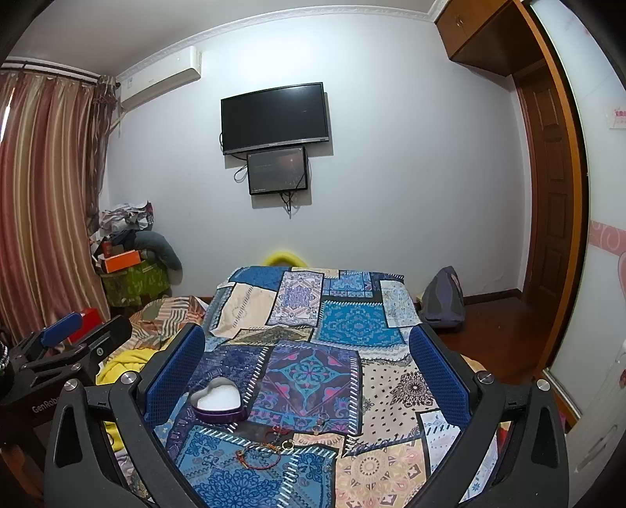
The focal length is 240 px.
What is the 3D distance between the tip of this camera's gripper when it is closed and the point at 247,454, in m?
0.310

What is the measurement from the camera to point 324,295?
0.892 m

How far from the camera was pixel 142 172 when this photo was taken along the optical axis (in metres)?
1.635

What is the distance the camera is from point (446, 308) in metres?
1.357

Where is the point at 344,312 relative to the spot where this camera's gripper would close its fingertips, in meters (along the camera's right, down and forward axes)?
(0.133, 0.150, 0.681)

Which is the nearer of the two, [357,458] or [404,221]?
[357,458]

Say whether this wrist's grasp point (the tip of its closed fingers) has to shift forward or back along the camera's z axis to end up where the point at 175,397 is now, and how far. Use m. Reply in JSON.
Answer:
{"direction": "back", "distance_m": 0.059}

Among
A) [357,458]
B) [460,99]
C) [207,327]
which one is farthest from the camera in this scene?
[460,99]

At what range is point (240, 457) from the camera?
262mm

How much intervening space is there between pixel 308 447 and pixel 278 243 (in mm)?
1471

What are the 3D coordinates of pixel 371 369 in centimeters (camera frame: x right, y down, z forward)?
(13.4, 22.5, 44.2)

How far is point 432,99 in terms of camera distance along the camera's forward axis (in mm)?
1289

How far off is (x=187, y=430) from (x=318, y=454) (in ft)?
0.740

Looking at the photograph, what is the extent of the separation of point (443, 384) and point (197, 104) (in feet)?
6.779

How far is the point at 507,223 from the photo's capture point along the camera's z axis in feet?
4.744

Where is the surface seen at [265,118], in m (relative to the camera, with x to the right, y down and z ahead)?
(-0.266, -0.928, 1.400)

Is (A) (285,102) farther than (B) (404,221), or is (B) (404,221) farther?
(B) (404,221)

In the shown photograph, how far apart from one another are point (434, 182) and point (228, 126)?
148.1cm

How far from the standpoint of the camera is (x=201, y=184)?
5.327 feet

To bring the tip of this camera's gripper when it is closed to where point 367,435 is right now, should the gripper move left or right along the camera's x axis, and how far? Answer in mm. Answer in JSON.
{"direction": "right", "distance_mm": 97}

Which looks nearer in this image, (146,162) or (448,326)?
(448,326)

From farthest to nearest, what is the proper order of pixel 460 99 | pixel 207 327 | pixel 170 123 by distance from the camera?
pixel 170 123 > pixel 460 99 > pixel 207 327

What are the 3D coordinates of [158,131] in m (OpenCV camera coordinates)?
(-1.220, -1.058, 1.539)

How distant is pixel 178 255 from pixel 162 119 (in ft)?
3.860

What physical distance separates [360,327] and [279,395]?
0.392 metres

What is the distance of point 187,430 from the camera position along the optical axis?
0.303 m

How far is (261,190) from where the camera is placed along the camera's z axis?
59.95 inches
